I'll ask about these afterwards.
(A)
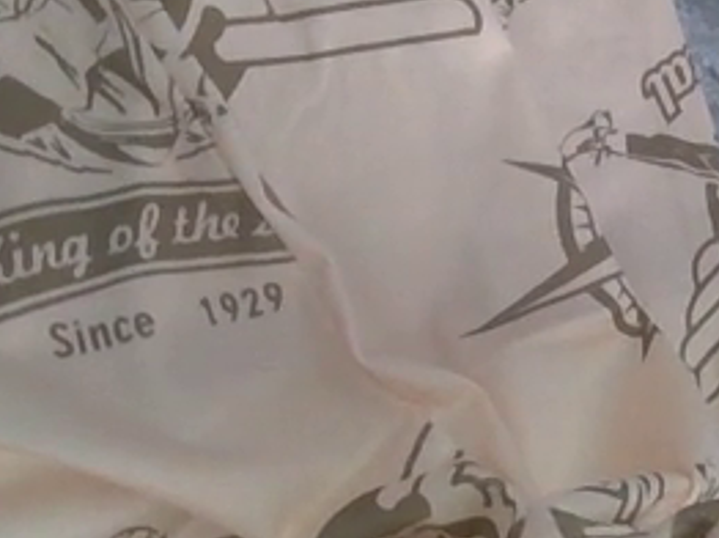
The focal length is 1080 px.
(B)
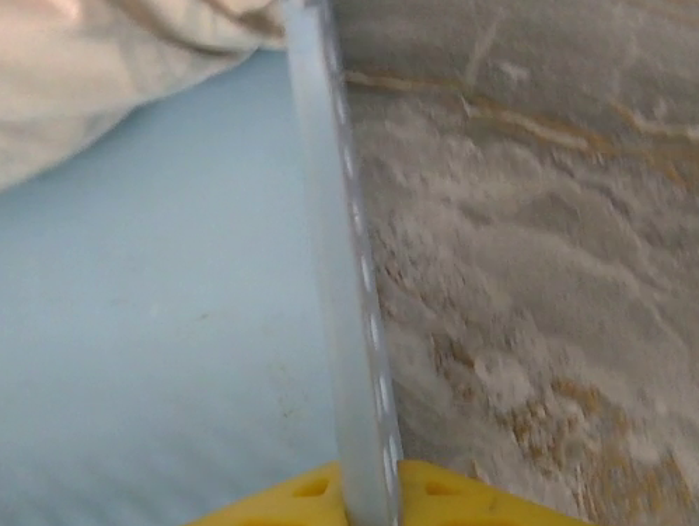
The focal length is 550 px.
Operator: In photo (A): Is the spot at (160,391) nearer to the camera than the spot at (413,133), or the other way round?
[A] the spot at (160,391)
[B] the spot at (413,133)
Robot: [A] the spot at (160,391)
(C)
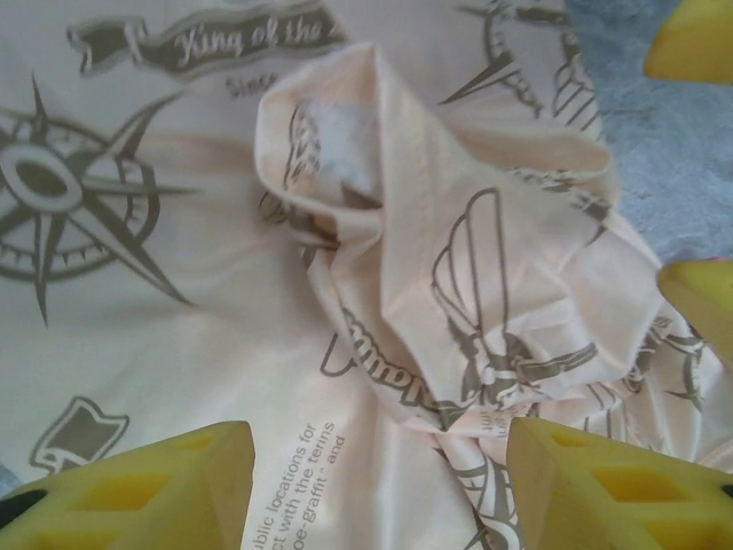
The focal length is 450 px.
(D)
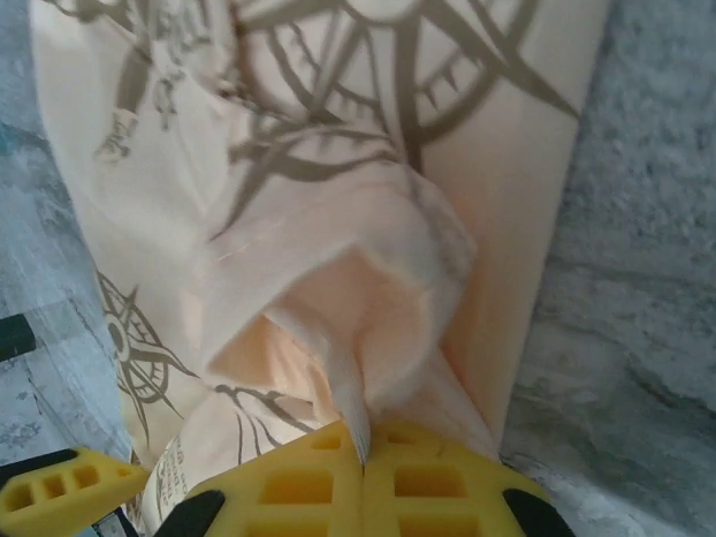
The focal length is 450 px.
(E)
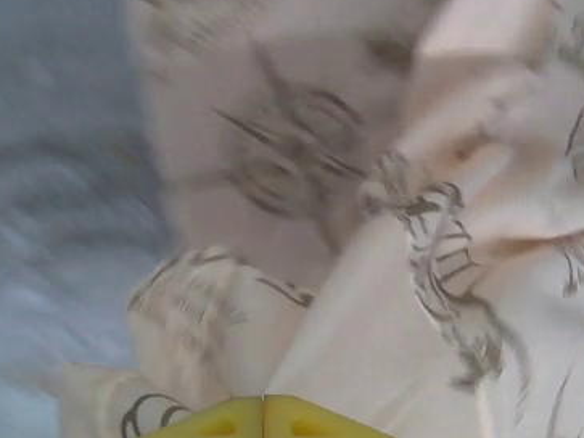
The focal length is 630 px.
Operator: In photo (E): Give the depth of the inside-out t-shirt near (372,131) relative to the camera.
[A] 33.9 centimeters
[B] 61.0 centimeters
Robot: [A] 33.9 centimeters
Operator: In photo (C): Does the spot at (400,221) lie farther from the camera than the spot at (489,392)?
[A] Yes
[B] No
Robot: [B] No
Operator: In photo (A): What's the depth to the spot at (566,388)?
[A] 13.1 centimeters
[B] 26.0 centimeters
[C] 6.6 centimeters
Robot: [B] 26.0 centimeters
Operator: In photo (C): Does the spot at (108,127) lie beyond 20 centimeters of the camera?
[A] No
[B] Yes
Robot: [A] No
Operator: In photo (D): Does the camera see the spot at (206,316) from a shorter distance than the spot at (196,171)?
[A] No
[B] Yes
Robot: [B] Yes
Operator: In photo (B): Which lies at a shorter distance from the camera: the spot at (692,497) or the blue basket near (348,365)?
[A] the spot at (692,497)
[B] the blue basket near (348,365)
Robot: [B] the blue basket near (348,365)
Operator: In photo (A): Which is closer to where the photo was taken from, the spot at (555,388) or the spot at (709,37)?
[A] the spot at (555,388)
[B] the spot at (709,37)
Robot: [A] the spot at (555,388)
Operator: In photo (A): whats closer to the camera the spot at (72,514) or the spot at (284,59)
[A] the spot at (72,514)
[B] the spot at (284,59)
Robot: [A] the spot at (72,514)
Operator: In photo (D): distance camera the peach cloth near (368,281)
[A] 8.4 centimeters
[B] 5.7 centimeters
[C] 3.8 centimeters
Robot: [A] 8.4 centimeters
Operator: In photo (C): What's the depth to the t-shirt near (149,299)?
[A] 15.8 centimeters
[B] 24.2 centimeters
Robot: [A] 15.8 centimeters
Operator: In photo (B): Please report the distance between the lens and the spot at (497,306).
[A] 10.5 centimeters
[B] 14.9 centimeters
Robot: [B] 14.9 centimeters
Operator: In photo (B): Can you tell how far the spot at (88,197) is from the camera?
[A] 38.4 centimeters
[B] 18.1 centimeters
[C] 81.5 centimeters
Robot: [B] 18.1 centimeters
